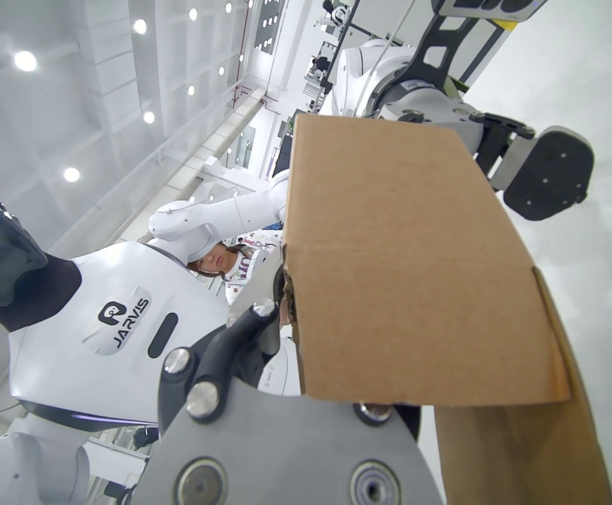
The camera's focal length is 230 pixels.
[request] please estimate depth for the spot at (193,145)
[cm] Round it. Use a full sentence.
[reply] The camera sees the spot at (193,145) at a depth of 590 centimetres.
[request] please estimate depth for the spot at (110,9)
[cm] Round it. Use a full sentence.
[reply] The camera sees the spot at (110,9) at a depth of 309 centimetres.
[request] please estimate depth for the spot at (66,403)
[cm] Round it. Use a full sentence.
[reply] The camera sees the spot at (66,403) at a depth of 26 centimetres.
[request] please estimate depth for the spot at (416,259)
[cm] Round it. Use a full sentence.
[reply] The camera sees the spot at (416,259) at a depth of 7 centimetres.
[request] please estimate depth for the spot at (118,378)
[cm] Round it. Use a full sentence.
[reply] The camera sees the spot at (118,378) at a depth of 29 centimetres.
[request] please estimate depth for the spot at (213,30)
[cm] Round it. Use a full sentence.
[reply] The camera sees the spot at (213,30) at a depth of 496 centimetres.
